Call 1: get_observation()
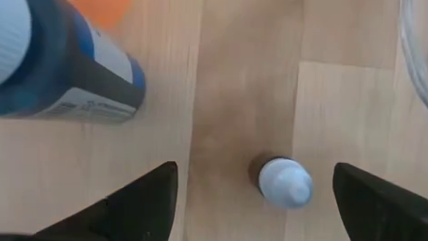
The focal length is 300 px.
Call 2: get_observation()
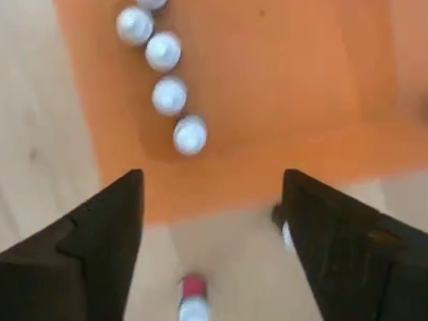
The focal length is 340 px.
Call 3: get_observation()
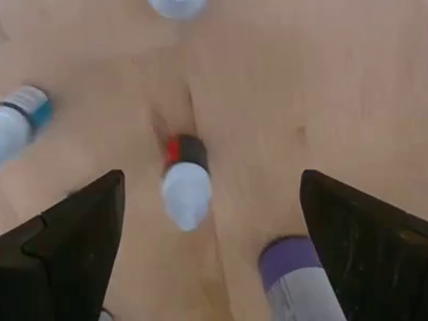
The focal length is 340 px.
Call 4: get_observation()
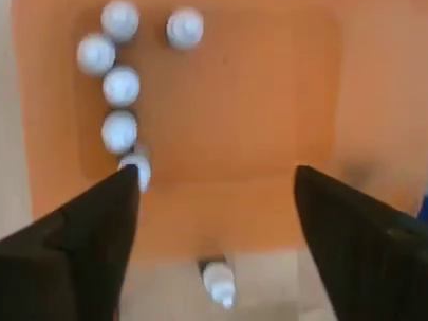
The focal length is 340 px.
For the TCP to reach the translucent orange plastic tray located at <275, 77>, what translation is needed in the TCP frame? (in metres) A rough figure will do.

0.04 right, 0.01 up, 0.12 forward

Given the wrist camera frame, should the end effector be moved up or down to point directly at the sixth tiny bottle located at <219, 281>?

down

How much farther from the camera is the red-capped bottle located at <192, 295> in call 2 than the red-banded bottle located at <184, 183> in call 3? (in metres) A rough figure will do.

0.09

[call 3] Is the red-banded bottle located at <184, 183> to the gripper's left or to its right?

left

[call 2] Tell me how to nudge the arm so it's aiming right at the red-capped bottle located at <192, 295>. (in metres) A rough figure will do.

0.01 left, 0.11 down

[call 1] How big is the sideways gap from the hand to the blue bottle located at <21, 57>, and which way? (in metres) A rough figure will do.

0.05 left

